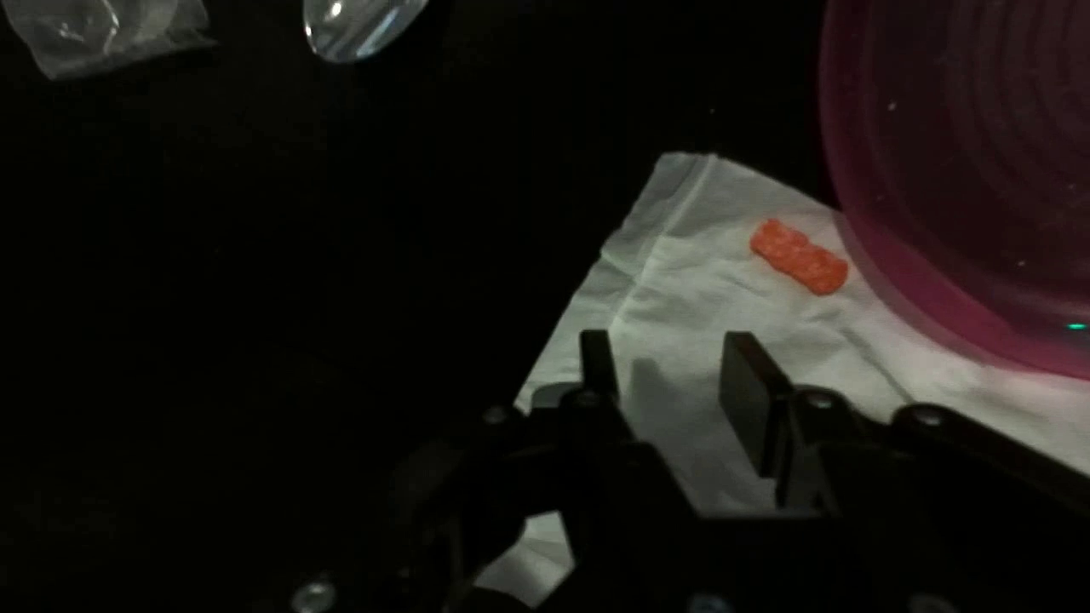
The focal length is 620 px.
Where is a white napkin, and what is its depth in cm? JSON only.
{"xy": [679, 286], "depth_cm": 20.9}
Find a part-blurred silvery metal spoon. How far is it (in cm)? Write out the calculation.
Position in the image: (353, 26)
Opposite edges: (305, 31), (404, 31)
Span in the image = 404 - 305 = 99 px
Physical span ≈ 2.9 cm
Distance from the camera = focal length · physical span / span in the image = 620 · 2.9 / 99 = 18.2 cm
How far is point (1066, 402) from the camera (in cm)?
19.7
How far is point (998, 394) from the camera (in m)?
0.200
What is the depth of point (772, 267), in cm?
20.1
